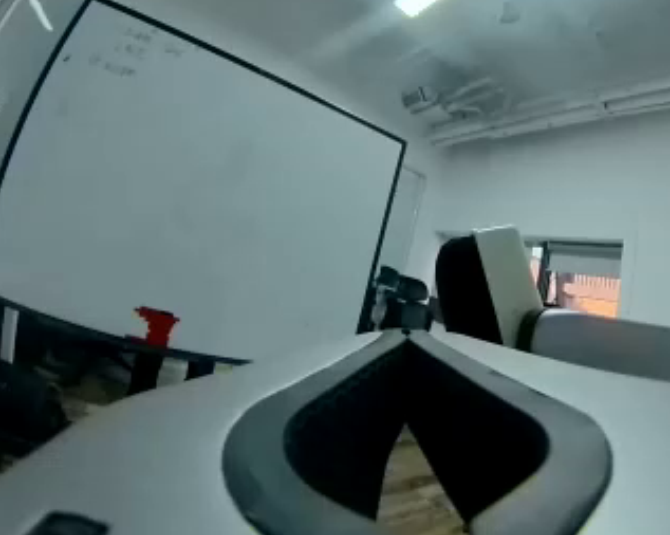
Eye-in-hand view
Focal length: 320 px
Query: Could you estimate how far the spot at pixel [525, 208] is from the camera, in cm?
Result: Roughly 260 cm.
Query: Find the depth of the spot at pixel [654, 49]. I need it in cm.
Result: Roughly 140 cm.
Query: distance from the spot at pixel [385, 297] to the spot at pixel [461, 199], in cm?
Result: Roughly 141 cm.
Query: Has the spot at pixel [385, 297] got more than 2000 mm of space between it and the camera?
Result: Yes.
